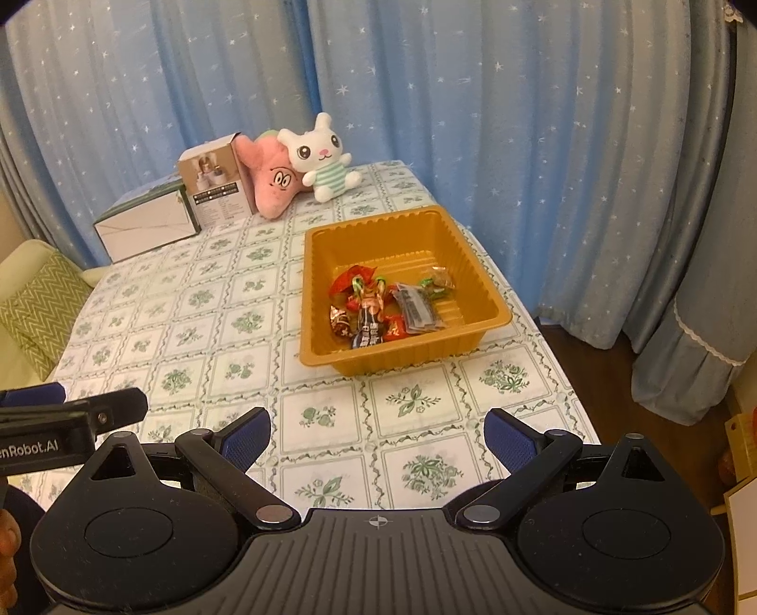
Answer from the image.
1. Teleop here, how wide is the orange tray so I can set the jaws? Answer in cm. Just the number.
21.3
